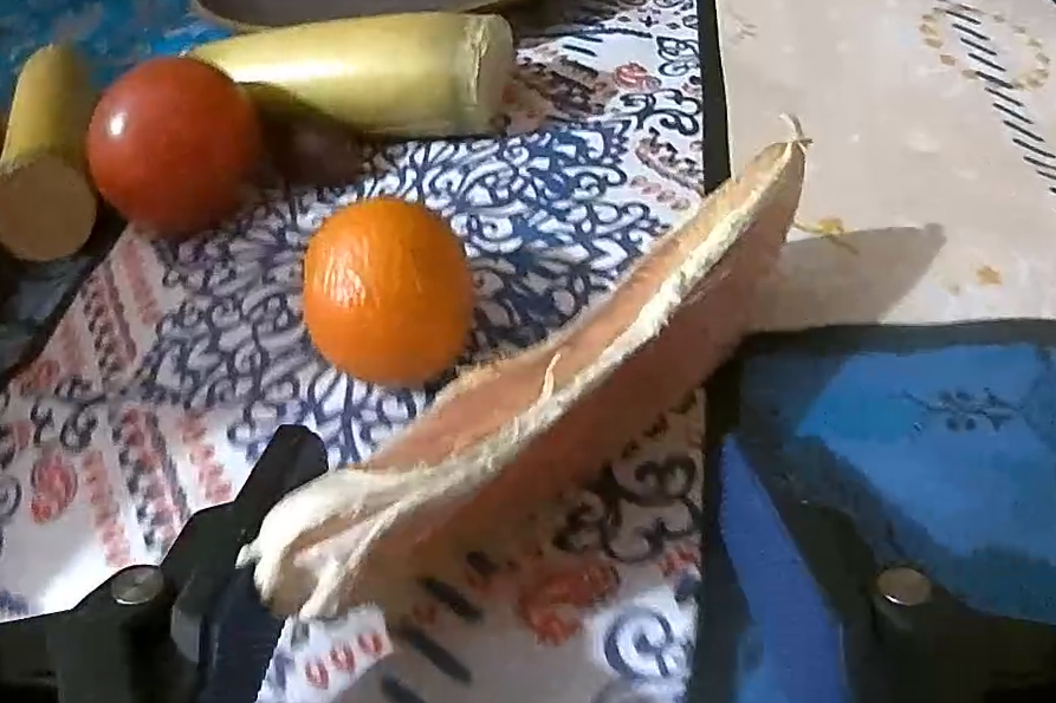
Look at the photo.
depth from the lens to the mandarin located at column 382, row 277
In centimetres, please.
approximately 12.9 centimetres
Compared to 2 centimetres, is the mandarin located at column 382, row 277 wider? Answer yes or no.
yes
